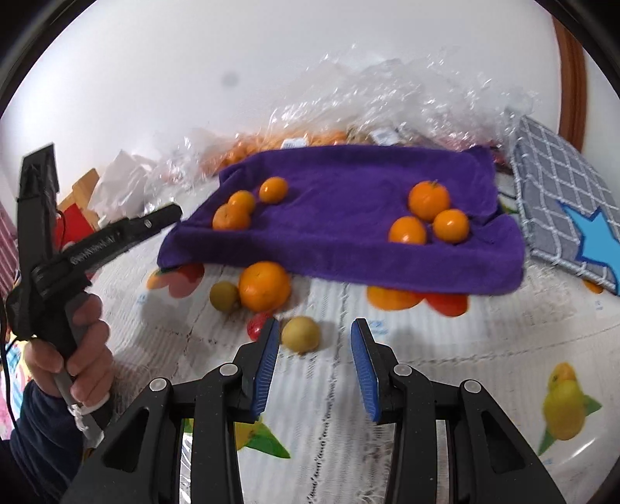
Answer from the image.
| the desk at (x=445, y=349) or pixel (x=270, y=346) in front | pixel (x=270, y=346) |
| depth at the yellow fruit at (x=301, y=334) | 15 centimetres |
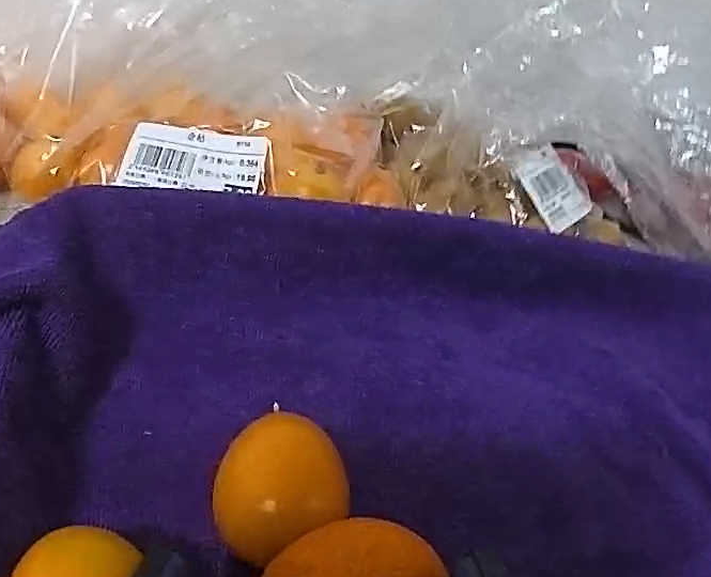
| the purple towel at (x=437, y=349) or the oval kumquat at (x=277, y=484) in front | the oval kumquat |
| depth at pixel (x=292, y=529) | 13 centimetres |
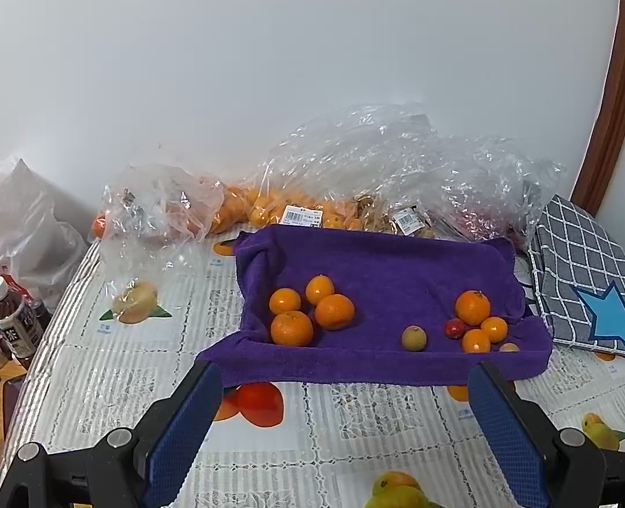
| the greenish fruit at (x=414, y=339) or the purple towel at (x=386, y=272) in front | the greenish fruit |
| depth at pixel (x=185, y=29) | 44 centimetres |
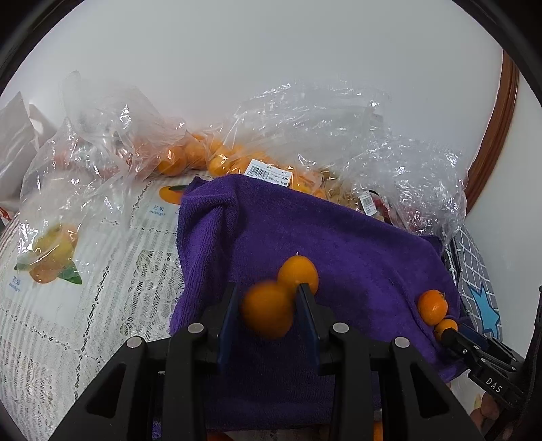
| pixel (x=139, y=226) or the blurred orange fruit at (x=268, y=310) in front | the blurred orange fruit at (x=268, y=310) |
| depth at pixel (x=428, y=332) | 16 centimetres |
